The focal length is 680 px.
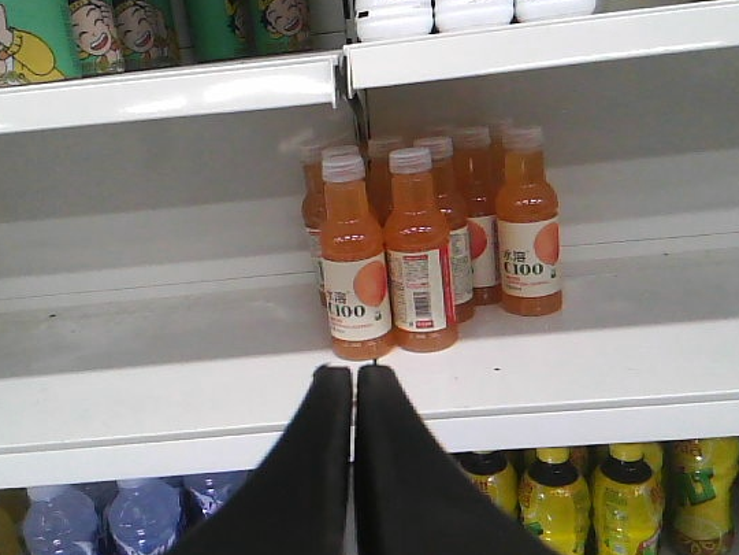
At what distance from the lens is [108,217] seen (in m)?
0.860

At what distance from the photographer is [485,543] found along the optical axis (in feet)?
0.223

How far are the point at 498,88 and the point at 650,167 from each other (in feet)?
0.684

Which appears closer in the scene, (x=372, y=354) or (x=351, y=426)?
(x=351, y=426)

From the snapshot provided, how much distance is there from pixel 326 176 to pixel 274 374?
0.652ft

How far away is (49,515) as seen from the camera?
0.682 metres

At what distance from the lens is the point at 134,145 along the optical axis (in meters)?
0.830

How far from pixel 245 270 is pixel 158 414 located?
30.2 cm

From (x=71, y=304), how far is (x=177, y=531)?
350 millimetres

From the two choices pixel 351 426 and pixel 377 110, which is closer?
pixel 351 426

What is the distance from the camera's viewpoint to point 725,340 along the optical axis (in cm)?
62.6

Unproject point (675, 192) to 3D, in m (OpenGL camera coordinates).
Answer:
(0.371, 0.104, -0.832)

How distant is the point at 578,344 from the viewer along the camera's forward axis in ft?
2.123

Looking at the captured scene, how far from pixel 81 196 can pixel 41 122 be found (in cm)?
40.7

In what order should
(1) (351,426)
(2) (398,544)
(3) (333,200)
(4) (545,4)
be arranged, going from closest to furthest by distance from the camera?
1. (2) (398,544)
2. (1) (351,426)
3. (4) (545,4)
4. (3) (333,200)

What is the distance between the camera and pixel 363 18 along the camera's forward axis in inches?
20.97

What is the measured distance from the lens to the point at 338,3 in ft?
2.545

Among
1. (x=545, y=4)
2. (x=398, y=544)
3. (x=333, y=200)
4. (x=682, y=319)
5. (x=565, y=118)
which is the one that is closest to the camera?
(x=398, y=544)

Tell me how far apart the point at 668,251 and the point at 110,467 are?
0.678 metres

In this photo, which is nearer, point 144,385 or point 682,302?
point 144,385

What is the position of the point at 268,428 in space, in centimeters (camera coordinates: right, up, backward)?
(-8.5, -12.6, -57.2)

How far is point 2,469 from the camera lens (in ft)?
1.891

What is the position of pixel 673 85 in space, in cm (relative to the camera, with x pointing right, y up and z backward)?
(35.4, 22.4, -79.3)
